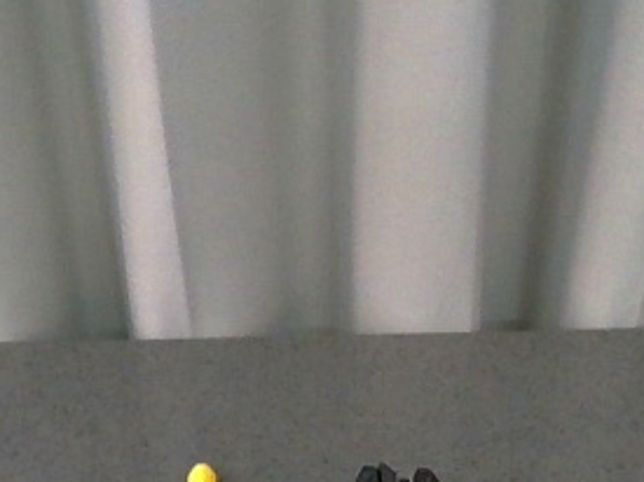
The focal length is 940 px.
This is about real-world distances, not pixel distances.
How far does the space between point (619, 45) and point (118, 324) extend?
15.81 inches

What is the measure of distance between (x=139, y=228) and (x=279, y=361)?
0.433 ft

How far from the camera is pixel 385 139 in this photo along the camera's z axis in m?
0.614

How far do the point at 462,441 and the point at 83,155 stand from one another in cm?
31.7

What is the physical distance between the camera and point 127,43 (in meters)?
0.565

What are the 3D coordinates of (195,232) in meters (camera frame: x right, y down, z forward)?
(-0.086, -0.005, 0.630)

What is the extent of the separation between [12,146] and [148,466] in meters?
0.235

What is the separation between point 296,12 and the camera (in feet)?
1.966

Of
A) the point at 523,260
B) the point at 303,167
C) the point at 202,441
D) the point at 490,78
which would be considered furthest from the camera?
the point at 523,260

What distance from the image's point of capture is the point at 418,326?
68.1 cm

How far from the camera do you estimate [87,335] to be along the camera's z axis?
28.10 inches

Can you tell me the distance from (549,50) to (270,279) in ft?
0.816

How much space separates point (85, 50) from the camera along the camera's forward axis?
0.591 m

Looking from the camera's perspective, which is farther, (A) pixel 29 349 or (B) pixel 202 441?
(A) pixel 29 349

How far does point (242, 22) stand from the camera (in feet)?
1.916

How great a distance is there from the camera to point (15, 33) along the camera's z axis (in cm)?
58.9

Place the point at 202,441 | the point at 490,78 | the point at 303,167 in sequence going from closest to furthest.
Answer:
the point at 202,441 < the point at 490,78 < the point at 303,167

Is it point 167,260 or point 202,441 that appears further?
point 167,260

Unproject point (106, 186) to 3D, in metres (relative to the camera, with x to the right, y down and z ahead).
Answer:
(-0.148, -0.037, 0.641)

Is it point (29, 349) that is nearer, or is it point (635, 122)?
point (635, 122)

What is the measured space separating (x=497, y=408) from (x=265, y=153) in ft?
0.742

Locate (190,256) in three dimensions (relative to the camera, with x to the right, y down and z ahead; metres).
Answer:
(-0.090, 0.011, 0.638)

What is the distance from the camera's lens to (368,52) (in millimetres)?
593
